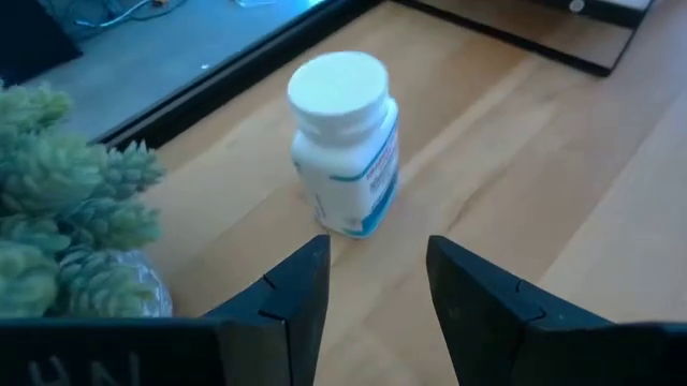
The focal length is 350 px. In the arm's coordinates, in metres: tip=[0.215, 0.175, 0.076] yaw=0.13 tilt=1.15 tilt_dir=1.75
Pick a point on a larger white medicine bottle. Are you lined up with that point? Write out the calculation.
Larger white medicine bottle: at (344, 140)
Going straight down, the gripper lands at: (384, 342)
Offset right in the picture: about -0.009 m
Offset up in the picture: about 0.047 m
Picture right, in the arm's axes = (cos(yaw), sin(yaw)) = (cos(0.13), sin(0.13)) = (0.992, 0.130)
Picture up, in the arm's axes = (-sin(yaw), cos(yaw)) = (-0.130, 0.992)
Move = offset right * picture right + offset up * picture up = -0.009 * (0.992, 0.130) + 0.047 * (-0.130, 0.992) = (-0.015, 0.045) m
Goal = tip + move = (0.215, 0.175) + (-0.015, 0.045) = (0.200, 0.220) m
Length of the move = sqrt((-0.015)^2 + 0.045^2) = 0.047 m
Lined up (within 0.02 m)? 0.047 >= 0.02, so no
